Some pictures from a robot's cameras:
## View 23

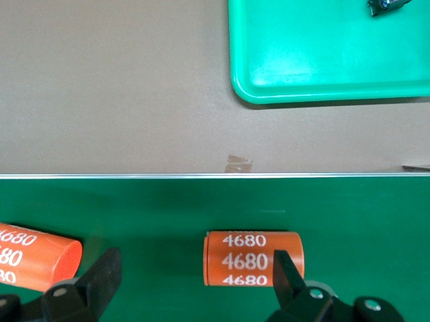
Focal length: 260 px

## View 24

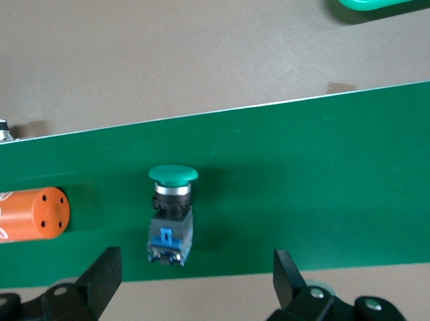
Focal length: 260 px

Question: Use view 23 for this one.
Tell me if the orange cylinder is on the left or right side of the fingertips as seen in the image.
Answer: left

